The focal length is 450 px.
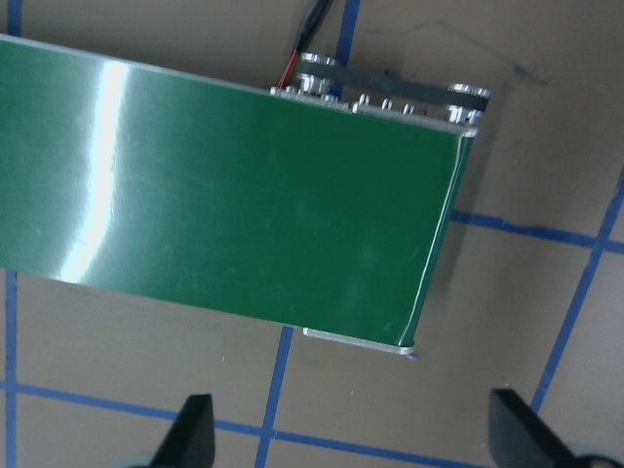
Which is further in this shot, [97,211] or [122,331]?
[122,331]

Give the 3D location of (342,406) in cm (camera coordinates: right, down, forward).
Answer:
(2.5, 16.0, 41.8)

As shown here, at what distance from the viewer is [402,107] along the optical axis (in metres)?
0.290

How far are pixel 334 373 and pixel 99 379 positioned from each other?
21.6cm

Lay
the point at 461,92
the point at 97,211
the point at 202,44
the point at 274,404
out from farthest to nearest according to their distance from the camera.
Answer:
1. the point at 274,404
2. the point at 202,44
3. the point at 97,211
4. the point at 461,92

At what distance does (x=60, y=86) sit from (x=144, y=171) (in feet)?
0.230

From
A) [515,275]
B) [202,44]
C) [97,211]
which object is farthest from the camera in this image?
[515,275]

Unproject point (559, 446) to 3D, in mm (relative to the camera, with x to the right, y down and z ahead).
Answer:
(60, 53, 111)

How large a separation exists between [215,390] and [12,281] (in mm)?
201

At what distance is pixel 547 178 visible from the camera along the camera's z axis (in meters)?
0.355

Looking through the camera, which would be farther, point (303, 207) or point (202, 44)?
point (202, 44)

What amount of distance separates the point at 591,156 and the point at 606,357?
0.183m

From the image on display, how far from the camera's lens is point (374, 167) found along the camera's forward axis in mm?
285

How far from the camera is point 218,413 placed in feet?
1.387

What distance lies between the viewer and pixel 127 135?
0.284 metres

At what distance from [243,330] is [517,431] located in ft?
0.985

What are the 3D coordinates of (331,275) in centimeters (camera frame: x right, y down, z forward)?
(1.1, 2.9, 30.6)

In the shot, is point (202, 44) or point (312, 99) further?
point (202, 44)

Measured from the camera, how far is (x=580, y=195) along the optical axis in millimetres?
359

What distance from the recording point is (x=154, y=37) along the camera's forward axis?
330 mm

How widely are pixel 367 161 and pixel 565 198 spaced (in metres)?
0.184

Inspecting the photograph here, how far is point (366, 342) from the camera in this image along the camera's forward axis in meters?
0.318

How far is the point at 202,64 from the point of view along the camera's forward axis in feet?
1.100
